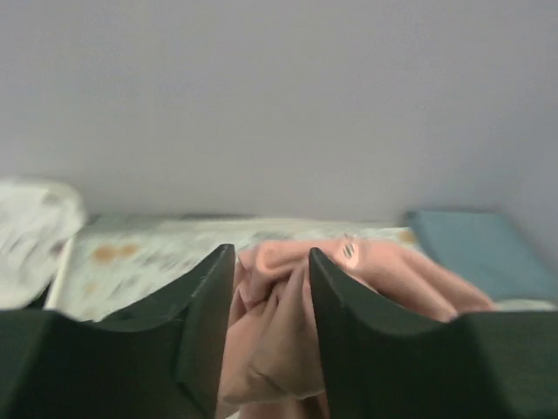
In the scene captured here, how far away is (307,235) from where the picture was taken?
0.715 meters

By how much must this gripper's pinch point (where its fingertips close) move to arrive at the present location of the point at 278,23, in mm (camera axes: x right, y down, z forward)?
(10, -268, 299)

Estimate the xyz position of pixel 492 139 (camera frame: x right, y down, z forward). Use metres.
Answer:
(0.433, -0.144, 0.666)

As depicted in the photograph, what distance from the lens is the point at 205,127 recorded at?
1.799ft

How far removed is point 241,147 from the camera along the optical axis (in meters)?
0.588

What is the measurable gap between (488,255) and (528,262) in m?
0.094

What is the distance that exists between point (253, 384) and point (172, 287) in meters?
0.071

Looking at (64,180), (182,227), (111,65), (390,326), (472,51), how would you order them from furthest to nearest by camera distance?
1. (182,227)
2. (64,180)
3. (472,51)
4. (111,65)
5. (390,326)

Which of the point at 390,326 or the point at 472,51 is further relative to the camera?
the point at 472,51

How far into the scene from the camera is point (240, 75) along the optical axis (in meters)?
0.493

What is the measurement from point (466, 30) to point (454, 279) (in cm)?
48.3

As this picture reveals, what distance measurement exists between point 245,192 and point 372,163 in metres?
0.253

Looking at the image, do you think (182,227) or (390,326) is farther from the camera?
(182,227)

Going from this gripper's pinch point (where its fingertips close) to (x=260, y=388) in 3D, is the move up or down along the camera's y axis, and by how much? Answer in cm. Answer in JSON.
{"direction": "down", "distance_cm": 5.6}

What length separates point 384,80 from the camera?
0.535 metres

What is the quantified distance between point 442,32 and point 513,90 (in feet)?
0.669

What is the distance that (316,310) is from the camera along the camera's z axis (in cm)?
11.3

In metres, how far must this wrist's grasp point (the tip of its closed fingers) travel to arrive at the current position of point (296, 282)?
0.017

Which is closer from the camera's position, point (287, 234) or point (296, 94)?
point (296, 94)

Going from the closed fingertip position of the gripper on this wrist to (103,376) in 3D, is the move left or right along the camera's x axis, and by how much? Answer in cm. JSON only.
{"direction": "left", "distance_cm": 2.1}

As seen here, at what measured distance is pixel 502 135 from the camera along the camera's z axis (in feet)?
2.173

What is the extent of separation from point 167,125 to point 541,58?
613 millimetres

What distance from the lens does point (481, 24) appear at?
0.493m

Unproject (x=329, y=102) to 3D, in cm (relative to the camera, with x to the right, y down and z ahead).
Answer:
(9.2, -17.7, 55.0)

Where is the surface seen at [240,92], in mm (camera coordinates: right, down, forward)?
(-48, -181, 513)

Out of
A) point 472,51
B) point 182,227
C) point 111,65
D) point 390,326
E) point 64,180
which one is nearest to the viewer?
point 390,326

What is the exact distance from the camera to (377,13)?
459 mm
